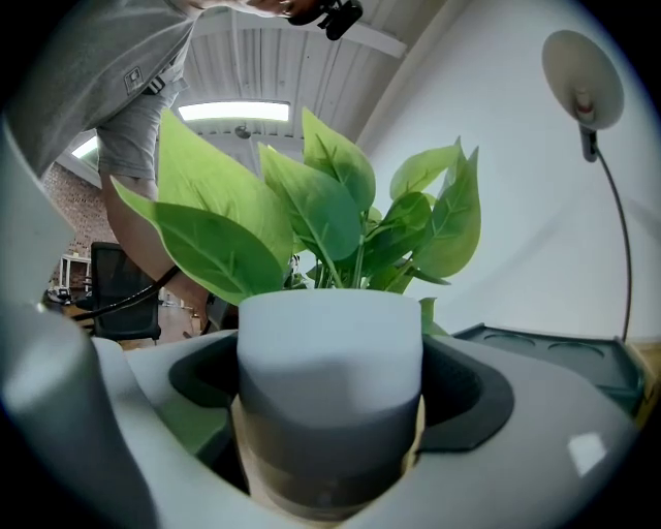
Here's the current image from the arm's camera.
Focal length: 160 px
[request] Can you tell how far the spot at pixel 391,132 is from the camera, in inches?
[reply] It's roughly 42.9 in from the lens.
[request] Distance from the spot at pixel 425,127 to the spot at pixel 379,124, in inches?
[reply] Looks like 30.7 in.
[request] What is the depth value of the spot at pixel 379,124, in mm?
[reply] I'd say 1280 mm.
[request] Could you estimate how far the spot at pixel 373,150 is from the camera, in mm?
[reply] It's about 1433 mm away.
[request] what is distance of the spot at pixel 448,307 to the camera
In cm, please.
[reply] Its depth is about 61.8 cm.
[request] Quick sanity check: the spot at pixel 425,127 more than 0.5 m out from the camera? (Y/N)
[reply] Y
